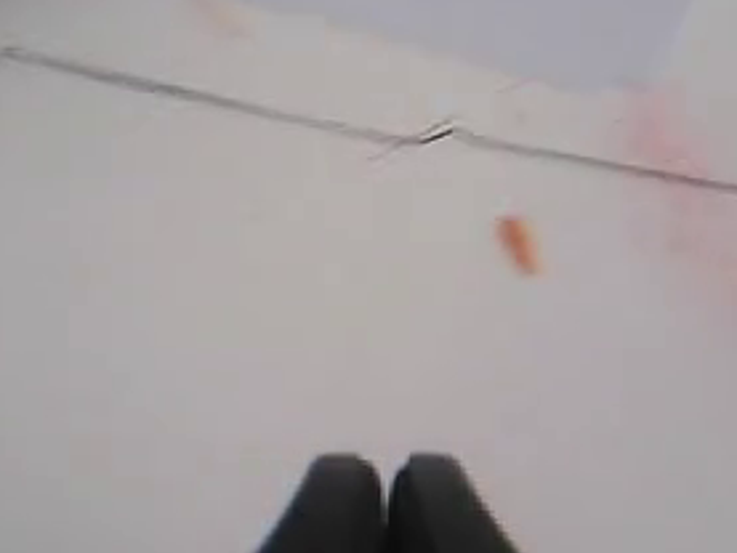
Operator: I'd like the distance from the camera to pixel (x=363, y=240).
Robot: 42.3 centimeters
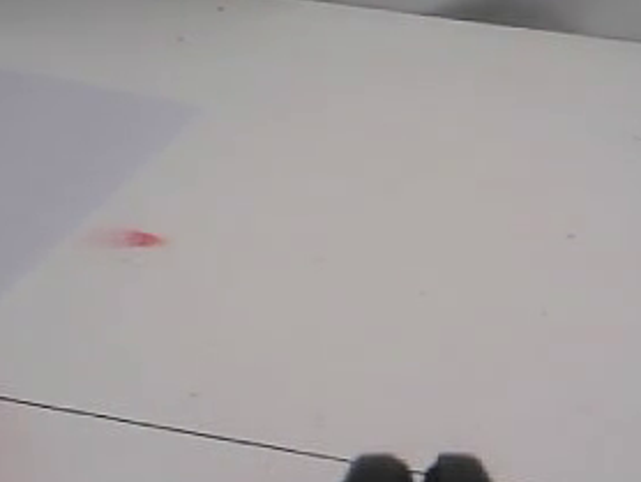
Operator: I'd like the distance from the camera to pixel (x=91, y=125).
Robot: 58.2 centimeters
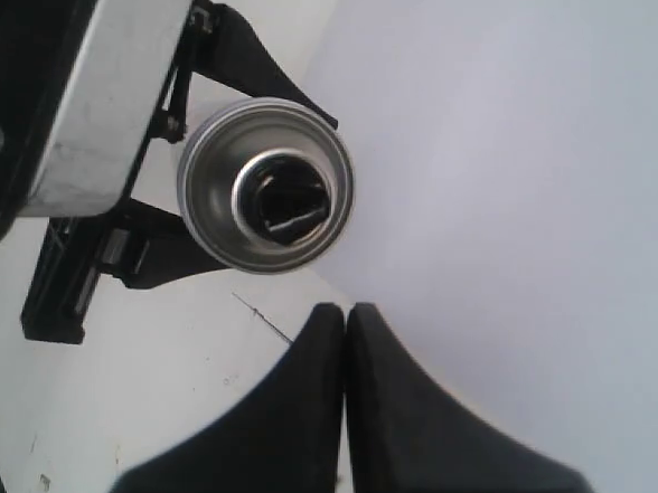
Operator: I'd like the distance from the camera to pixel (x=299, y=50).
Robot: 36.6 centimeters
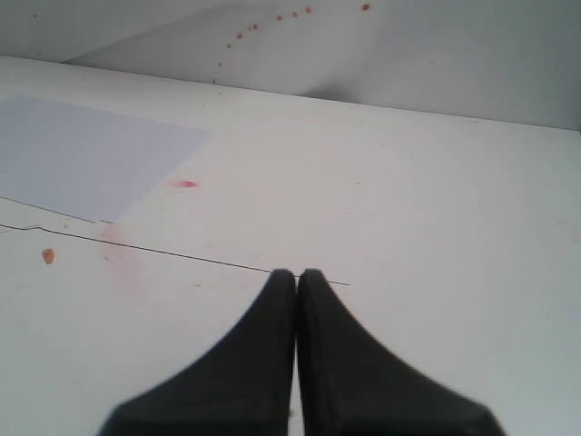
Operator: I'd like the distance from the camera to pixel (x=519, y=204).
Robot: 49.9 centimeters
